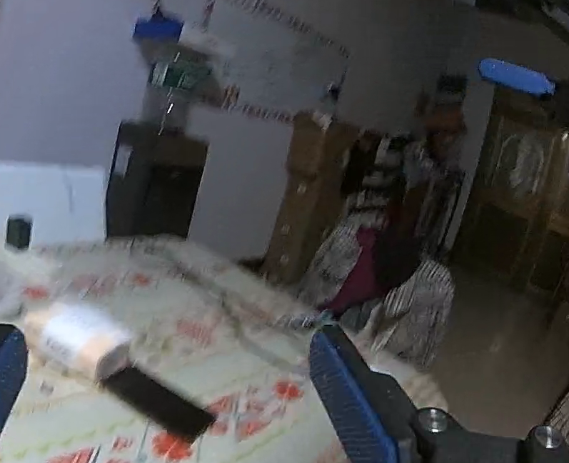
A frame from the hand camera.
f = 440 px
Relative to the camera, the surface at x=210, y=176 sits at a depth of 97.5 inches.
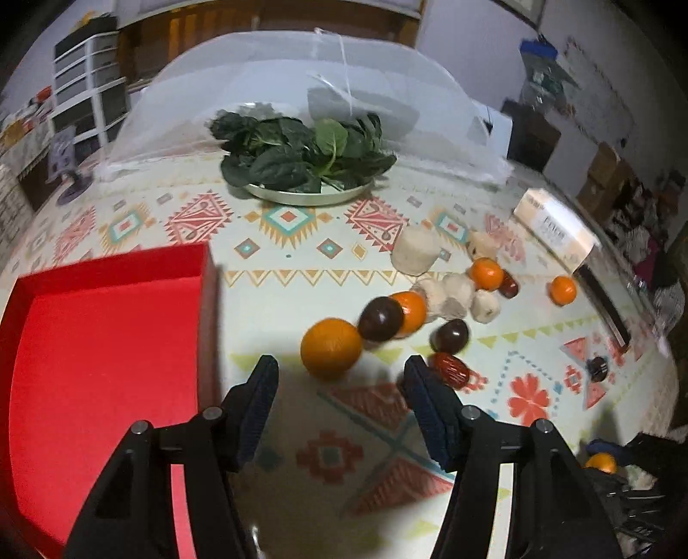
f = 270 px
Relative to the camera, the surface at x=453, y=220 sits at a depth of 11.7 inches.
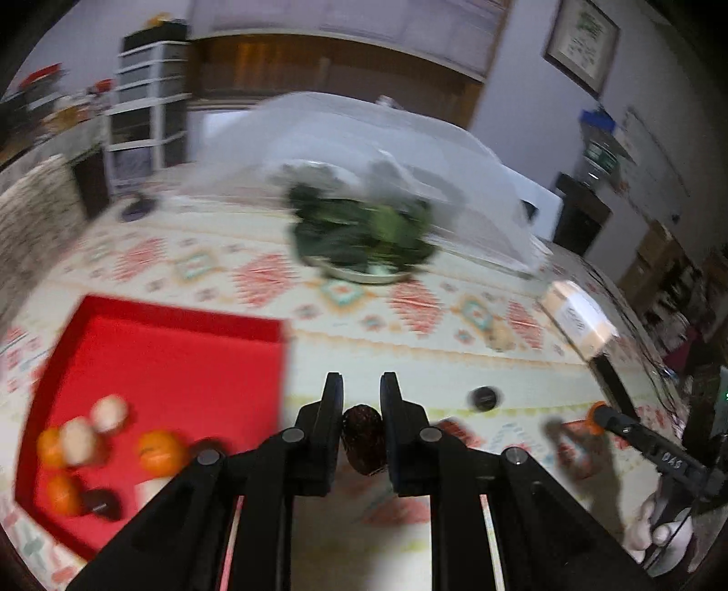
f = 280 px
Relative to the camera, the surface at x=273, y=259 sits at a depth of 13.3 inches.
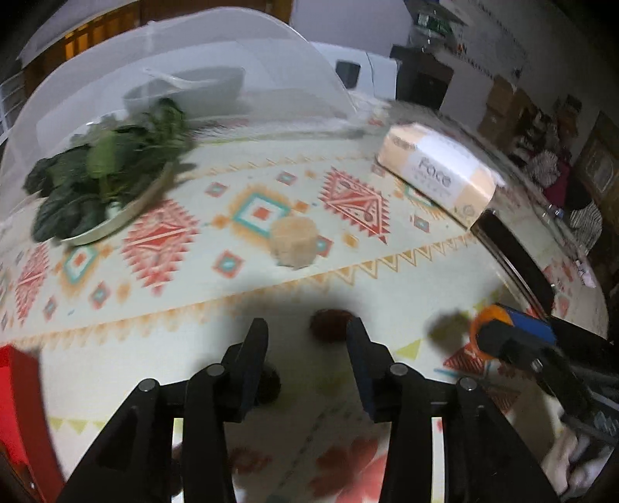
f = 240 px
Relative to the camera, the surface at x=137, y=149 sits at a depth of 5.9 inches.
